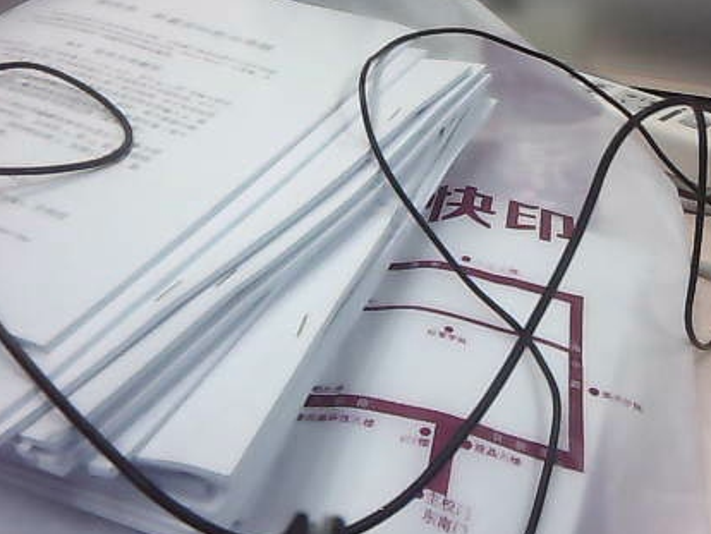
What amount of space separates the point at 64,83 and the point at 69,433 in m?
0.195

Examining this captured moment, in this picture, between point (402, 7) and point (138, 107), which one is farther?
point (402, 7)

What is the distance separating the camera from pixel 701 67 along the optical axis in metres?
0.651

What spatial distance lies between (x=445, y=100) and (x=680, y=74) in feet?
1.270

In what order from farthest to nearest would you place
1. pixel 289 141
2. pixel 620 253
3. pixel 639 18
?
pixel 639 18
pixel 620 253
pixel 289 141

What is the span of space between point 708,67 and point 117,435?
61.3cm

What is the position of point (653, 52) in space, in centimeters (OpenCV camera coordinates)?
(25.6, -18.4, 65.0)

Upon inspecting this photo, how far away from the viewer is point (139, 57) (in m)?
0.370

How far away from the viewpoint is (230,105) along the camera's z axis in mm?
338

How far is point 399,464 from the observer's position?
0.252m

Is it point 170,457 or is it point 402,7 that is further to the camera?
point 402,7

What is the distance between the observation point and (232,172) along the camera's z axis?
294 mm

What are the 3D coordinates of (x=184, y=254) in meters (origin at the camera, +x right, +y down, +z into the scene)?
(-0.054, -0.004, 0.252)

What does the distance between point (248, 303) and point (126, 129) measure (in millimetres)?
106

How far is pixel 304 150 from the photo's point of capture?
314 millimetres

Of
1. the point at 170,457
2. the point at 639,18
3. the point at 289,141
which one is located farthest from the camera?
the point at 639,18

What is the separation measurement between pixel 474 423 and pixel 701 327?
16.7 centimetres

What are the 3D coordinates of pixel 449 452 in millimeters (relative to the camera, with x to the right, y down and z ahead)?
(30, 60, 255)

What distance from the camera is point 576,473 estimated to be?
261mm

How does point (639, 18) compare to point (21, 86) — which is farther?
point (639, 18)

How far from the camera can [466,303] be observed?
32.0cm

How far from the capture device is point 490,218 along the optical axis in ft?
1.223

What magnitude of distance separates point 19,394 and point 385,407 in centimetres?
11.7
